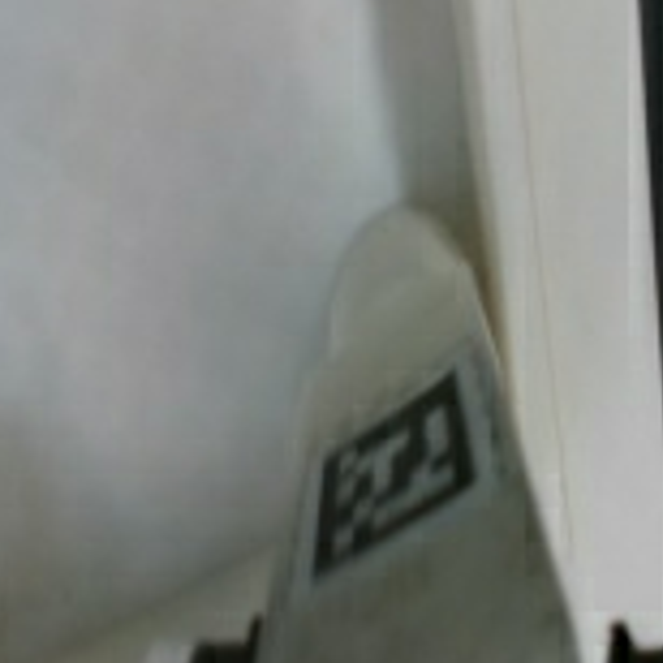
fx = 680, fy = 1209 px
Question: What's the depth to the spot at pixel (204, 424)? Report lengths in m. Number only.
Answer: 0.154

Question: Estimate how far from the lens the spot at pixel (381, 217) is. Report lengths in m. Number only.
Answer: 0.143

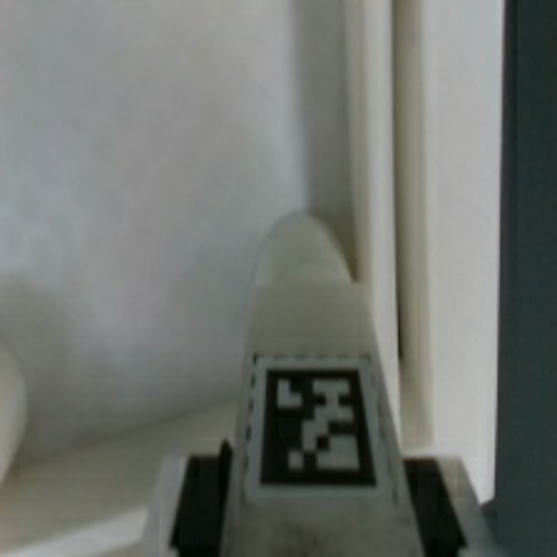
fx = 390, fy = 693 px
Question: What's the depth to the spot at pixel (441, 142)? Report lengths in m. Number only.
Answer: 0.102

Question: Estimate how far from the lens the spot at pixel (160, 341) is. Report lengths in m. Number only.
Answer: 0.136

